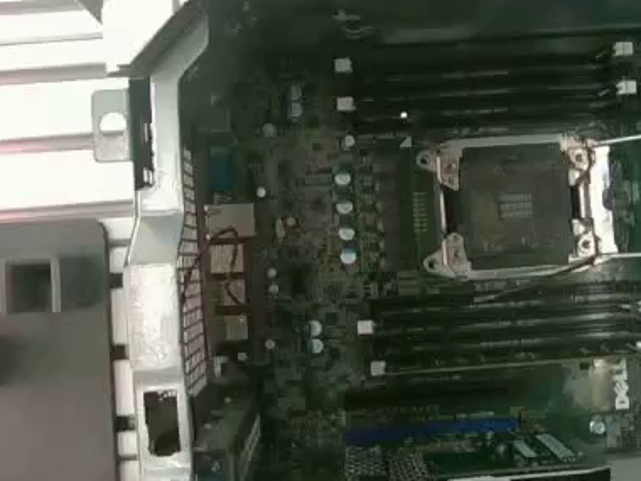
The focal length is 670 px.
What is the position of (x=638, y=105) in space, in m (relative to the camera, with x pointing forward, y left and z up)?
(0.358, -0.175, 0.074)

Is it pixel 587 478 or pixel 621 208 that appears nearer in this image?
pixel 587 478

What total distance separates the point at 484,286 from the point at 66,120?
9.86 inches

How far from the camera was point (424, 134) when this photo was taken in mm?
360

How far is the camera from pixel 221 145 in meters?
0.359

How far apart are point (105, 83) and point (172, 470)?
247mm

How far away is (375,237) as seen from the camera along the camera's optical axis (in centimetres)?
35.8

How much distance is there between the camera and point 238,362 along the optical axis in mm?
352

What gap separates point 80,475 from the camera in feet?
1.214

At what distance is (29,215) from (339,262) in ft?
0.580

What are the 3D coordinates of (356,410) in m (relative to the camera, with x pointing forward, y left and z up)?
(0.356, -0.019, -0.090)

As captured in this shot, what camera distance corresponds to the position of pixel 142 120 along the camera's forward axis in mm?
225

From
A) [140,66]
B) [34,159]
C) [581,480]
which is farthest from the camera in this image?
[34,159]

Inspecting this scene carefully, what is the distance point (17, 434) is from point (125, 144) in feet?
0.737

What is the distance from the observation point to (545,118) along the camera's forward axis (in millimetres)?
357

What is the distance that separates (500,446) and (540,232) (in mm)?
115

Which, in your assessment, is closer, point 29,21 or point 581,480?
point 581,480

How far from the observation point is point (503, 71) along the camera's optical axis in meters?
0.358

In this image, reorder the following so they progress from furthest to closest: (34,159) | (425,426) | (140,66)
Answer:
(34,159)
(425,426)
(140,66)

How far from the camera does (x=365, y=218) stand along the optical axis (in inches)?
14.10

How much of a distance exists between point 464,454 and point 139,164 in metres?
0.199

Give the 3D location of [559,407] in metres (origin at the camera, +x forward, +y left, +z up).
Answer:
(0.356, -0.129, -0.090)

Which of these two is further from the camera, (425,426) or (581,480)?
(425,426)
